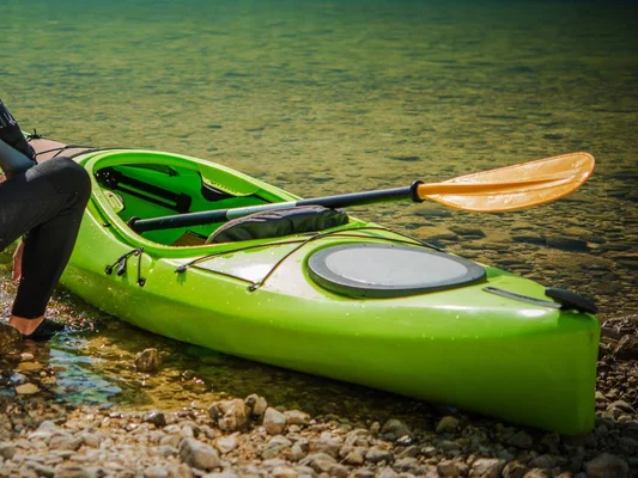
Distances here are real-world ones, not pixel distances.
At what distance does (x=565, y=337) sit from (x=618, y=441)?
0.35 metres

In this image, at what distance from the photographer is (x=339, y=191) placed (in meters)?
6.05

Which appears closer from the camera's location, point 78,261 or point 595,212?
point 78,261

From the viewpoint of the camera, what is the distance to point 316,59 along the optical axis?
36.7 feet

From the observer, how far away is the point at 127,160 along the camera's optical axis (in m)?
4.55

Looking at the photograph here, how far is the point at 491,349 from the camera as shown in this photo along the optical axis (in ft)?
10.0

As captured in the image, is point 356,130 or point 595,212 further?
point 356,130

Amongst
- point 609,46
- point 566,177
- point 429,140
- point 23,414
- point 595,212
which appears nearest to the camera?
point 23,414

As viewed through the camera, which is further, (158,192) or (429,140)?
(429,140)

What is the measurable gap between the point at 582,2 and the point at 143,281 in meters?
14.8

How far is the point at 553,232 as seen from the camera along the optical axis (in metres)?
5.26

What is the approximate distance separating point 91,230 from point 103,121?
153 inches

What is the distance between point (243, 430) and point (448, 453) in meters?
0.56

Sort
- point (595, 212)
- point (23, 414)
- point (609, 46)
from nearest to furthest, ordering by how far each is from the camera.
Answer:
point (23, 414) → point (595, 212) → point (609, 46)

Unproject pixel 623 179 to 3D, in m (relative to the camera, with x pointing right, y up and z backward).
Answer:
(1.68, 0.33, -6.33)

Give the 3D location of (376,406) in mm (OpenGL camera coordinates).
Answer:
(168, -491, -3329)

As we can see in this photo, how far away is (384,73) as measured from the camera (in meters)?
10.3

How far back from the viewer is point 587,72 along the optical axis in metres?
10.5

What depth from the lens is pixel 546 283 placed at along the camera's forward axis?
4.51m

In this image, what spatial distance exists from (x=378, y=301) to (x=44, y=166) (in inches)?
42.0

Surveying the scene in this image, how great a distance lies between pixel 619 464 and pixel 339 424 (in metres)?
0.77

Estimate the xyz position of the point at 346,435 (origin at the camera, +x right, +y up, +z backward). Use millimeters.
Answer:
(75, -537, -3105)

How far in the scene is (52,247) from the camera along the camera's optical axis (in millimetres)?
3473
